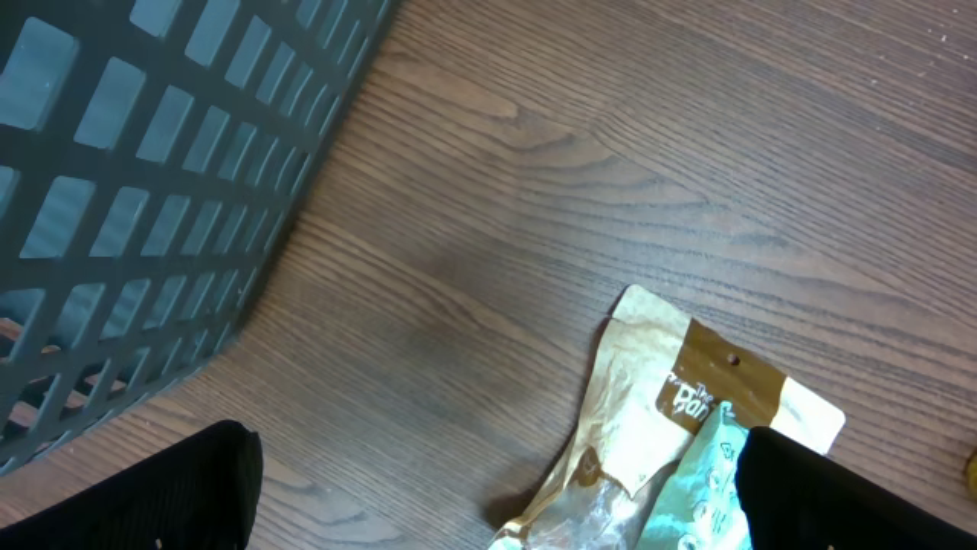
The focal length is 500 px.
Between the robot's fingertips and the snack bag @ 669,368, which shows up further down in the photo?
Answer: In the photo, the robot's fingertips appear further down.
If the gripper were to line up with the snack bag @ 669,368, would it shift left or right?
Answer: For the snack bag @ 669,368, it's right.
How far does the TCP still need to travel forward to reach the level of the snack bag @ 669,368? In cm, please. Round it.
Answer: The snack bag @ 669,368 is 17 cm ahead.
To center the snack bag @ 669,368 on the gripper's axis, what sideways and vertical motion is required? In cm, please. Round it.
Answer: Go 10 cm right and 10 cm down.
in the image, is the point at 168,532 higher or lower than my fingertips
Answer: The point at 168,532 is lower in the image.
